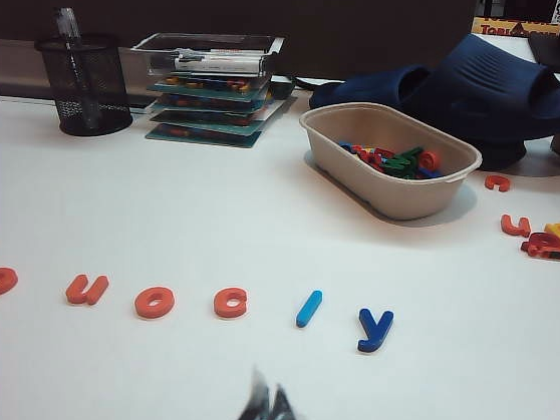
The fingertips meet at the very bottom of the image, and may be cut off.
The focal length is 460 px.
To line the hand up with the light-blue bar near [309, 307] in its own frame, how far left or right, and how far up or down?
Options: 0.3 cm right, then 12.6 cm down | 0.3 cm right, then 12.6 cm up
0.3 cm right, then 12.6 cm down
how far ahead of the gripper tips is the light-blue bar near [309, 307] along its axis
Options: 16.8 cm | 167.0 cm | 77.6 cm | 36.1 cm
16.8 cm
